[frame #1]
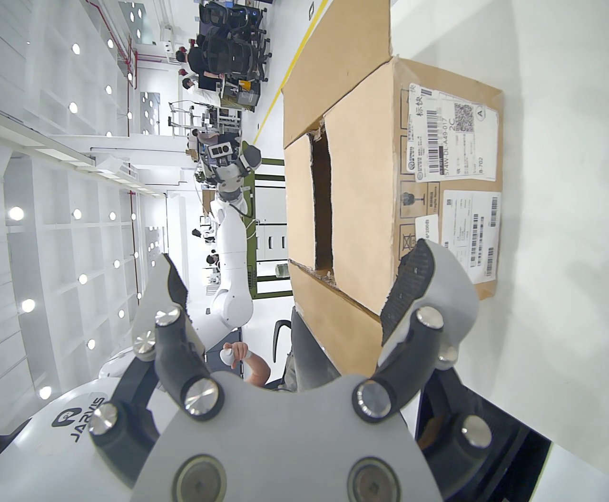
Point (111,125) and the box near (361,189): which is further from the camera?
Point (111,125).
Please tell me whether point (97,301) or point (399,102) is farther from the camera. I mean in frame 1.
Point (97,301).
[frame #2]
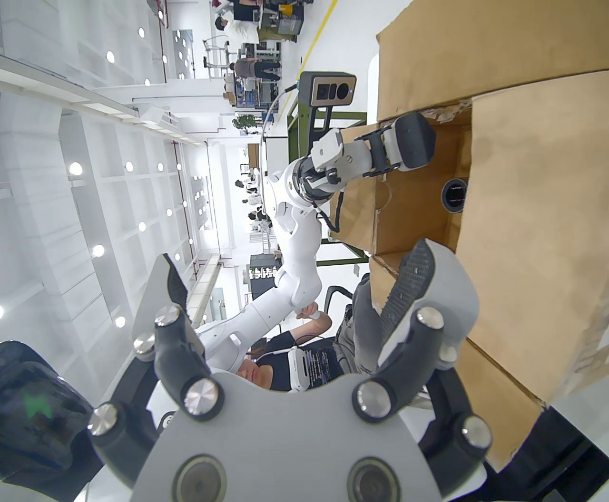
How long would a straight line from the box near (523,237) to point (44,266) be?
About 5.716 m.
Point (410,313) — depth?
About 0.077 m.
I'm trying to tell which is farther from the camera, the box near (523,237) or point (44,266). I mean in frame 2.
Point (44,266).
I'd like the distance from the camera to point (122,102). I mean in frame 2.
About 4.796 m.
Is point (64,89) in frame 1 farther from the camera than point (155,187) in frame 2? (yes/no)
No.
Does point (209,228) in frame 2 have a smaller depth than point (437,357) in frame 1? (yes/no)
No.
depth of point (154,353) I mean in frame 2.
About 0.073 m.
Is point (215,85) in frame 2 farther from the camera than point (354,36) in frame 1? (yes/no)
Yes.
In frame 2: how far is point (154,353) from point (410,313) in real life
About 0.087 m.
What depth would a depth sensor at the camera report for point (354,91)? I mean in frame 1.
About 0.225 m.
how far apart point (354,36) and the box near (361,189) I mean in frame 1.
About 0.150 m.
